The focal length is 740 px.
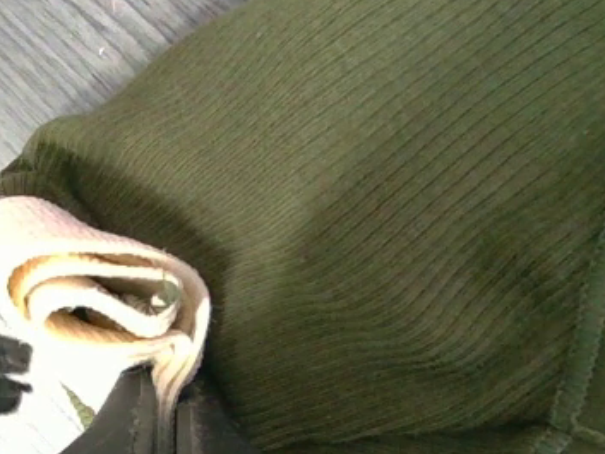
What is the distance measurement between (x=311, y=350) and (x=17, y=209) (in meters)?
0.059

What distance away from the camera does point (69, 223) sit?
0.125 meters

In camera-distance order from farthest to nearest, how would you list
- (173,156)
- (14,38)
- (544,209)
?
(14,38) → (173,156) → (544,209)

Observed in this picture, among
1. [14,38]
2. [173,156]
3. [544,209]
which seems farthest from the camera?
[14,38]

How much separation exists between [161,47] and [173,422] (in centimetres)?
6.9

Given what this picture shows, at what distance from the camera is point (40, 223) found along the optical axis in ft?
0.410

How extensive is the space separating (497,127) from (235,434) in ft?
0.181

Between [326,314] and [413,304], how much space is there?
0.014 metres

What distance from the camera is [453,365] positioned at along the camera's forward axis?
0.376ft

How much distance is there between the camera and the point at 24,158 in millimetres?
146

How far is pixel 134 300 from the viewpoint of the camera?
0.401ft

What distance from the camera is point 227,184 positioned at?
12.5cm

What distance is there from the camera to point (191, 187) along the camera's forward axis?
12.8 centimetres

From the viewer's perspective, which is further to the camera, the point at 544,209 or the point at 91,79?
the point at 91,79

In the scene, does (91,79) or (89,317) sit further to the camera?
(91,79)

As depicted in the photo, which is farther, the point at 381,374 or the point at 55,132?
the point at 55,132

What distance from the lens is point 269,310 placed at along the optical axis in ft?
0.407

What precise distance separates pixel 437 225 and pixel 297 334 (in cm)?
3.0

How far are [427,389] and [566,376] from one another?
0.065ft

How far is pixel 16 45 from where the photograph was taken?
153mm

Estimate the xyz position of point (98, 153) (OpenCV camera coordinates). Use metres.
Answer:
(-0.038, -0.014, 0.136)

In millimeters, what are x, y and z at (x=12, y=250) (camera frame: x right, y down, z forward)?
(-49, 4, 119)

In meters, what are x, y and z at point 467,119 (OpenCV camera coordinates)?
(0.021, -0.014, 0.106)
